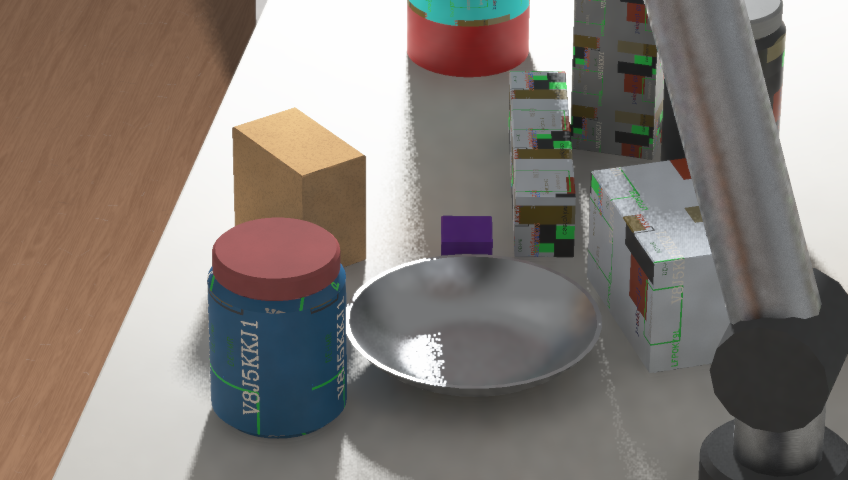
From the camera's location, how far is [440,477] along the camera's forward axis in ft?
6.201

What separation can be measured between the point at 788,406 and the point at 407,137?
52.6 centimetres

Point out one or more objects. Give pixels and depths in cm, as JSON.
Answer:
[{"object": "jar", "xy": [277, 328], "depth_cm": 187.9}]

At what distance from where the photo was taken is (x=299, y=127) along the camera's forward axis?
2.096m

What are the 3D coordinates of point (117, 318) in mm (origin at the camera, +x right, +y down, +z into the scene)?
(-335, 86, 3593)

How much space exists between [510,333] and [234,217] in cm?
22.0

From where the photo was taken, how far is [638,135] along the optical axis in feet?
7.262

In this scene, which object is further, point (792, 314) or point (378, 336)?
point (378, 336)

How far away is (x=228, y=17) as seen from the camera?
423.7 cm

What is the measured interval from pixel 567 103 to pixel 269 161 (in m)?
0.233

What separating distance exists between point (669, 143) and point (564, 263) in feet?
0.343

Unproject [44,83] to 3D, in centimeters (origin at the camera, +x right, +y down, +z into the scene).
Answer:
(-47.0, -19.4, 407.5)

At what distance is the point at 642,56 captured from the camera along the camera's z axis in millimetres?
2184

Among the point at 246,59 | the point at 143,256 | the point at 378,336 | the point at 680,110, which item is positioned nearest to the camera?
the point at 680,110

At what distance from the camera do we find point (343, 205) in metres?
2.072

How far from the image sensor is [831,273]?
6.862 ft

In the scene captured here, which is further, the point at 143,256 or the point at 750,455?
the point at 143,256

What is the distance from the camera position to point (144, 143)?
3.941m
